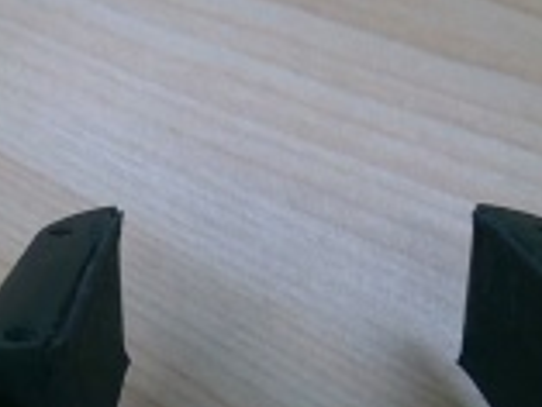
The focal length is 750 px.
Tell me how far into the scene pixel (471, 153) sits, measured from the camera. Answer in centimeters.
13.9 cm
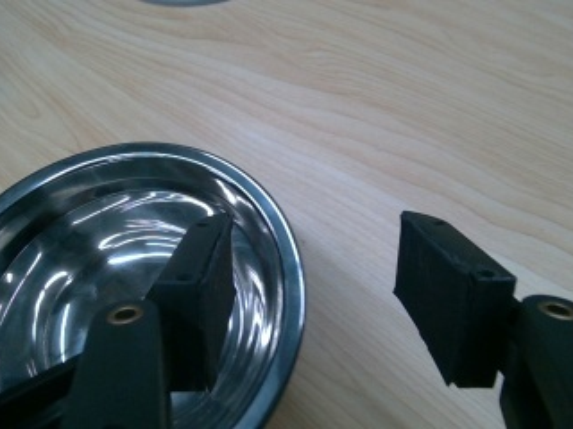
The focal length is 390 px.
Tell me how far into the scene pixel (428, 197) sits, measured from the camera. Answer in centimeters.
20.9 cm
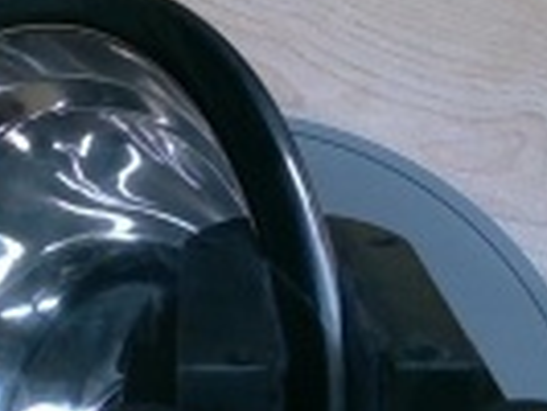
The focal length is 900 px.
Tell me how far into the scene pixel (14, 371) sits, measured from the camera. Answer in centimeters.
16.1 cm
